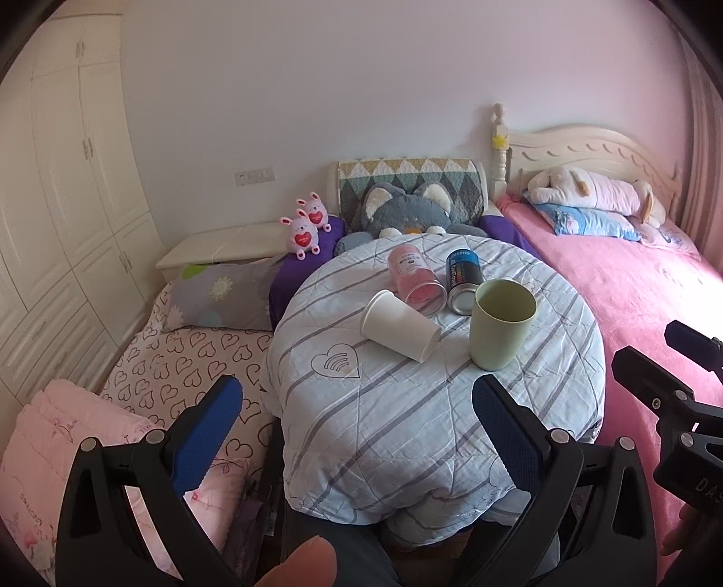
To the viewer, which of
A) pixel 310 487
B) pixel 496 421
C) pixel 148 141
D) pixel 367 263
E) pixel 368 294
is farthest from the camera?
pixel 148 141

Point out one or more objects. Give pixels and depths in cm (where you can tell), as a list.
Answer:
- grey plush (406, 211): 106.6 cm
- white paper cup (400, 330): 34.1 cm
- striped cloth (406, 406): 30.0 cm
- blue can (461, 280): 39.7 cm
- pink clear cup (415, 279)
- pale green cup (499, 332): 27.2 cm

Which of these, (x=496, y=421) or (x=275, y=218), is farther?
(x=275, y=218)

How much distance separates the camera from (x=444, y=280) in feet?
1.615

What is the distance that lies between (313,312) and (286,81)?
4.251 ft

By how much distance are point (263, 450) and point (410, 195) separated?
1067 mm

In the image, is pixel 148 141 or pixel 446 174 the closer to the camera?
pixel 446 174

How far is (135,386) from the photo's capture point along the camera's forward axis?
2.813 feet

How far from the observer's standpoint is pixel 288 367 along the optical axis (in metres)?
0.373

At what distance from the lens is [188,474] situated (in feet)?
0.197

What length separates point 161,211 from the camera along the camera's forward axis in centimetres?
155.5

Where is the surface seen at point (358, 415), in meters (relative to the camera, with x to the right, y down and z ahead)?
(0.003, 0.135, 0.300)

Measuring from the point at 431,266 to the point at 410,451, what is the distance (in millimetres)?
370

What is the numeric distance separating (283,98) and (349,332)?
4.357ft

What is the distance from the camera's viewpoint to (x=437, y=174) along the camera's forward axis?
1130mm

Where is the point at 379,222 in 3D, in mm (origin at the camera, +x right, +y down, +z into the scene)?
(98, -305, 1103)

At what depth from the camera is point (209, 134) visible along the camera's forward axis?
1247mm

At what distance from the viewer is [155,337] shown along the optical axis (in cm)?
109.5
